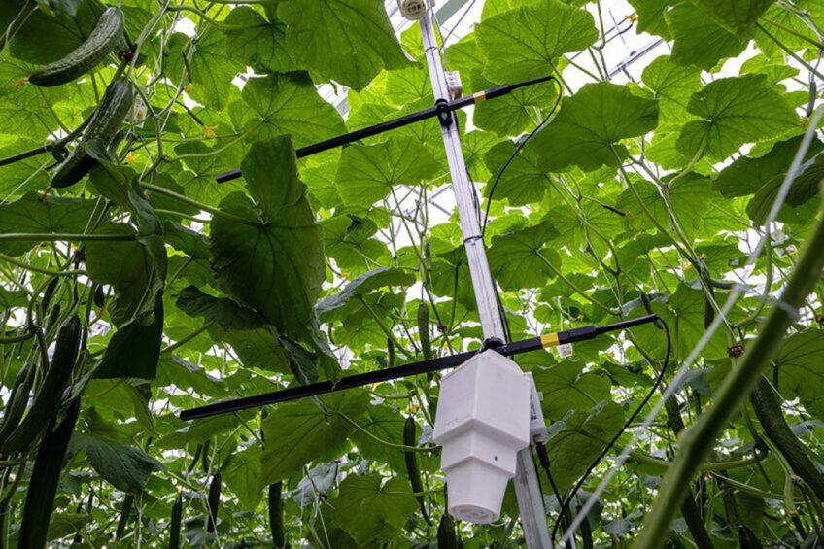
**Question:** What's the biggest dimension of the black horizontal rod at column 401, row 369?
**Answer:** 0.73 metres

**Question:** Width of the white vertical pole at column 482, row 286 please.
**Answer:** 0.03 metres

**Question:** What length does the plant stem at column 196, row 204 have?
**Answer:** 0.18 metres

**Question:** Check whether the black horizontal rod at column 401, row 369 measures more than 0.0081 metres from side to side.
**Answer:** yes

